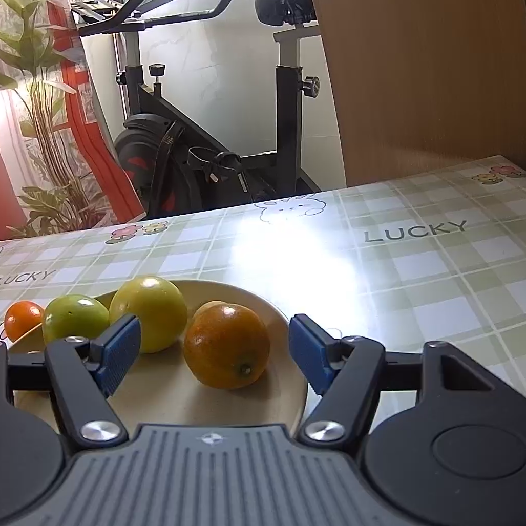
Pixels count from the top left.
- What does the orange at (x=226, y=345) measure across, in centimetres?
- Looks like 4.2 cm.
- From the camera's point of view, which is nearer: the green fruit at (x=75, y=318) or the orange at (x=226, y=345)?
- The closer one is the orange.
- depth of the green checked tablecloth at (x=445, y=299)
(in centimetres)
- The camera is 20.0 cm from the green checked tablecloth at (x=445, y=299).
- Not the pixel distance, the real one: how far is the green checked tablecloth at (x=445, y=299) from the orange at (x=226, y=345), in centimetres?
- 14.0 cm
